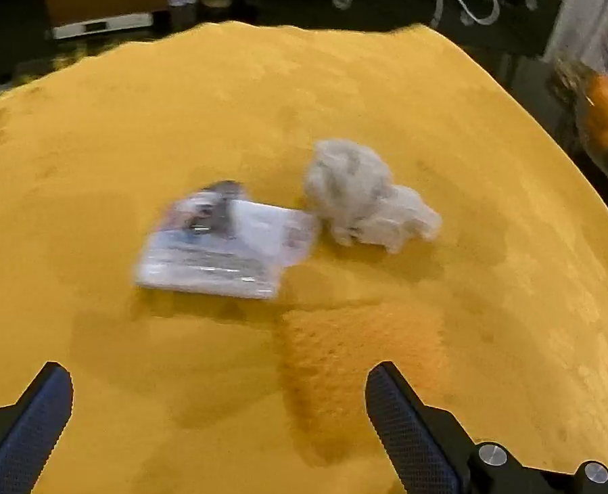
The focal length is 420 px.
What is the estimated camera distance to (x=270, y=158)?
29.1cm

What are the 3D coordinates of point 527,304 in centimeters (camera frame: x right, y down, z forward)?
(14.9, 3.6, 24.6)

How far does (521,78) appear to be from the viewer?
5.601 ft

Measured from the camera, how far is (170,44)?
1.285 ft

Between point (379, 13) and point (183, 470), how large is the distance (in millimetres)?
1293

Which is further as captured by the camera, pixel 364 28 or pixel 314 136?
pixel 364 28

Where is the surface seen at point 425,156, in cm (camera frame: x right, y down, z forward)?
(10.0, -7.2, 32.3)

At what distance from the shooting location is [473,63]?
0.468m

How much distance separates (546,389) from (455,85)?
33.7 cm

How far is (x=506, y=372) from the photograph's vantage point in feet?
0.697

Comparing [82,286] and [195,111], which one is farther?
[195,111]

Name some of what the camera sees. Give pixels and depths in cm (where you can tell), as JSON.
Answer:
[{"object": "crumpled tissue", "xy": [359, 202], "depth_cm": 23.3}, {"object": "orange foam net", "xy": [359, 358]}, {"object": "clear plastic wrapper", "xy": [224, 243]}, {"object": "yellow tablecloth", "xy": [217, 135], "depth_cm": 30.0}]

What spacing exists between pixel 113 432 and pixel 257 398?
0.068 m

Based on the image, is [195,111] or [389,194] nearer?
[389,194]

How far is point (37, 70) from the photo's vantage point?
34.8 cm

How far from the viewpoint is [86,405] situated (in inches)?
6.40

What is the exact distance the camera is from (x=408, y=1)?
1.115 m

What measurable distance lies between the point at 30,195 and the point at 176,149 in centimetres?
10.9
